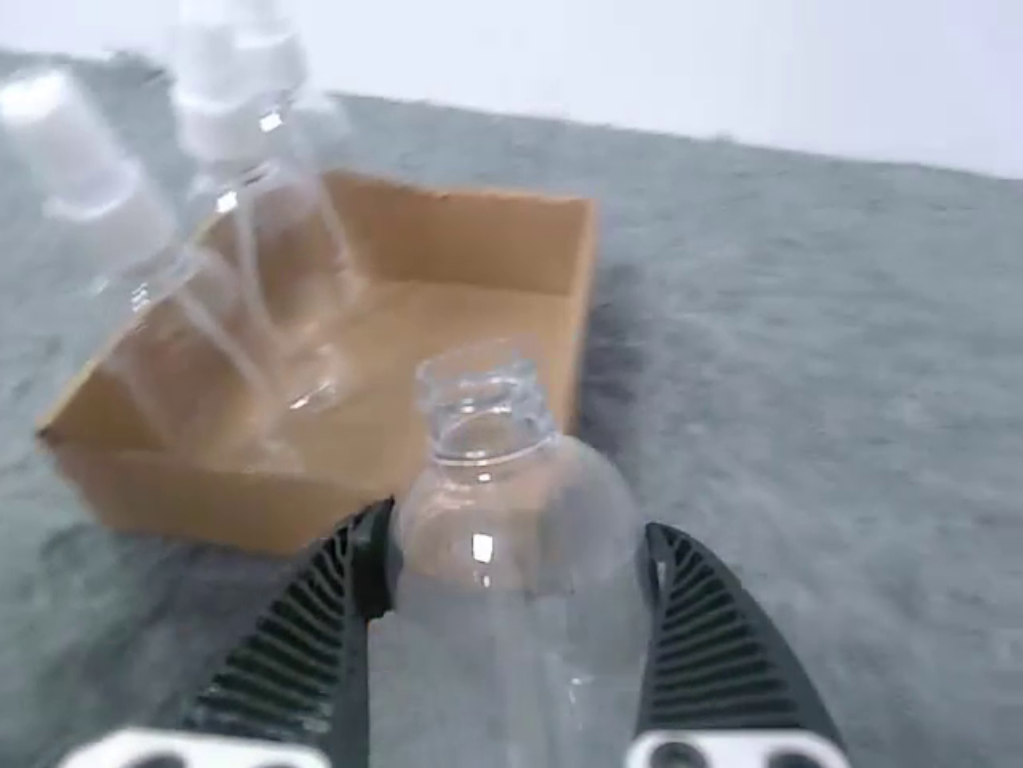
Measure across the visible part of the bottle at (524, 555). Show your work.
True size ≈ 4.1 cm
Opposite edges: (390, 566), (639, 546)
Size in pixels = √((639 - 390)² + (566 - 546)²) = 250 px
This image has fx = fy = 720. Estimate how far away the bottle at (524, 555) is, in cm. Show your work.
Distance from the camera = focal length × true size / size in pixels = 720 × 4.1 / 250 = 11.8 cm
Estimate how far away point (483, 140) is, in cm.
39.1
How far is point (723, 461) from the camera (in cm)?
24.2
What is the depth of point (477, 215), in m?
0.278
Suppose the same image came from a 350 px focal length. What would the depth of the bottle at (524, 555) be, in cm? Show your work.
Distance from the camera = focal length × true size / size in pixels = 350 × 4.1 / 250 = 5.7 cm
